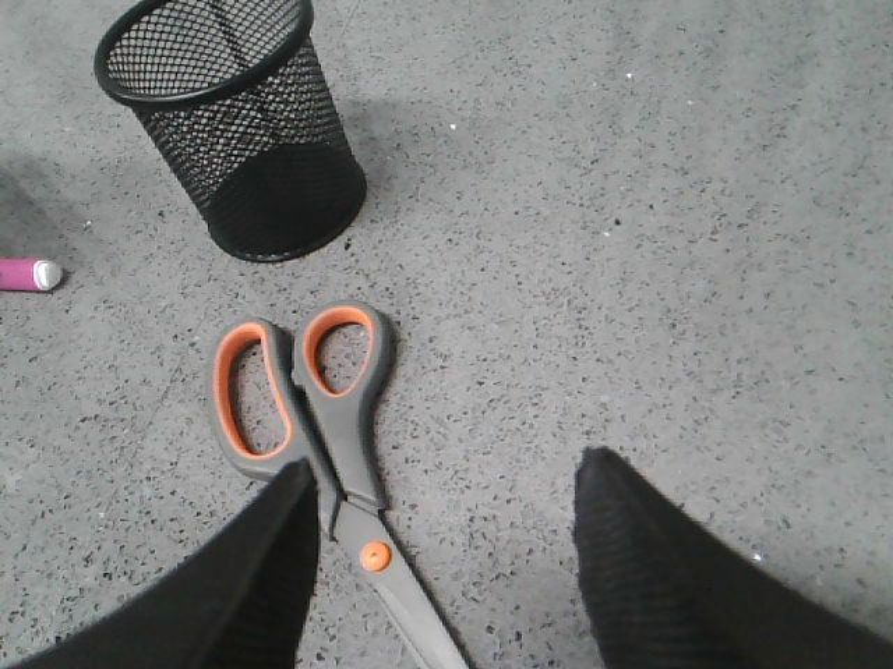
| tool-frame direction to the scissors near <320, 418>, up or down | down |
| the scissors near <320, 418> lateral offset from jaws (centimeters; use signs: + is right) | -5 |
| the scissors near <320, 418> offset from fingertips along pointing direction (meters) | 0.13 |
